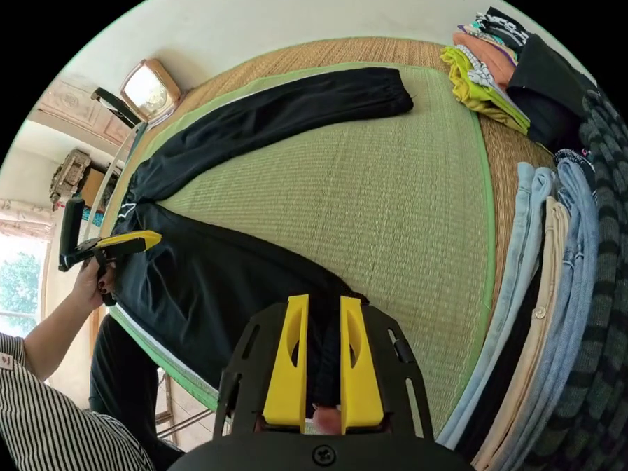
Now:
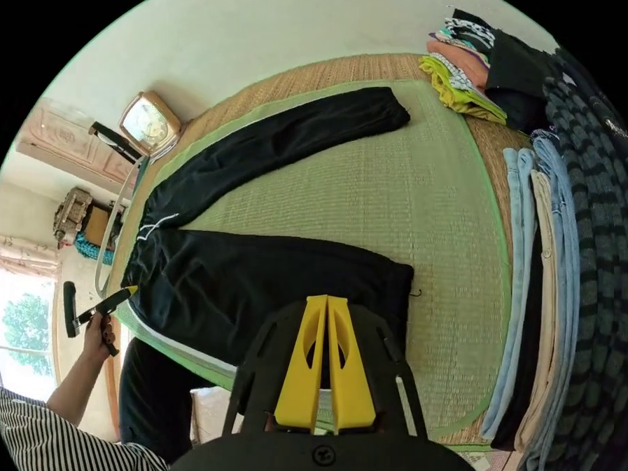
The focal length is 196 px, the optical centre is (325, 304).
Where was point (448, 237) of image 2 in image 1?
[420, 261]
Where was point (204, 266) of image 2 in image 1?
[169, 251]
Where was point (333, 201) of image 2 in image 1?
[296, 198]
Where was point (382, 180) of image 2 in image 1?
[357, 178]
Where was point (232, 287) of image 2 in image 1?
[188, 280]
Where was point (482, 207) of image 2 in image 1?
[474, 229]
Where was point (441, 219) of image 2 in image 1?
[417, 237]
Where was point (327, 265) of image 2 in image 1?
[273, 275]
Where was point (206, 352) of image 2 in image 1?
[163, 341]
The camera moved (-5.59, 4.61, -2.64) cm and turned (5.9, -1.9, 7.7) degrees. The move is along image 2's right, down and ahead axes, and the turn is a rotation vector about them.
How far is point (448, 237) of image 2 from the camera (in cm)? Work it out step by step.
Same point in image 1: (420, 261)
Lens distortion: too large to triangulate
Depth by eye ≈ 20.6 cm
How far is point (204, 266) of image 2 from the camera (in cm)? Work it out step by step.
Same point in image 1: (169, 251)
Lens distortion: too large to triangulate
Depth by eye ≈ 32.0 cm
